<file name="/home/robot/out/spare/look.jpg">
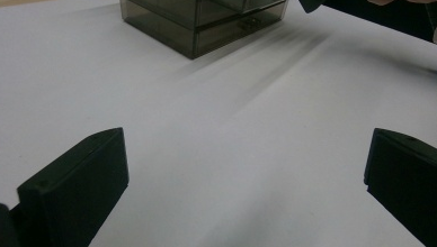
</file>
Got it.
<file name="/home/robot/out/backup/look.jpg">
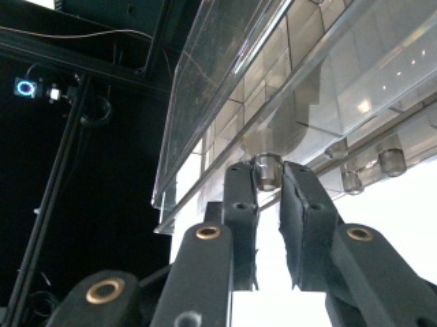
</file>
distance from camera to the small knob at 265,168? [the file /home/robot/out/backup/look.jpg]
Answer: Approximately 0.089 m.
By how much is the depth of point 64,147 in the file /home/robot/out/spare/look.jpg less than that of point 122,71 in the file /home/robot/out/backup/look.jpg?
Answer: 1.214 m.
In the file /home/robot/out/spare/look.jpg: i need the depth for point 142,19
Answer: Approximately 0.311 m.
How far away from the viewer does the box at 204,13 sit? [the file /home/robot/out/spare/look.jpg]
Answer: Approximately 0.263 m.
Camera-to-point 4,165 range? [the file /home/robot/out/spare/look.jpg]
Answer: Approximately 0.165 m.
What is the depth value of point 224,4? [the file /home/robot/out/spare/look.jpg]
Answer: Approximately 0.273 m.
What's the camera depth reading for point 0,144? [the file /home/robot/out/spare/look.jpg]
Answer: Approximately 0.176 m.
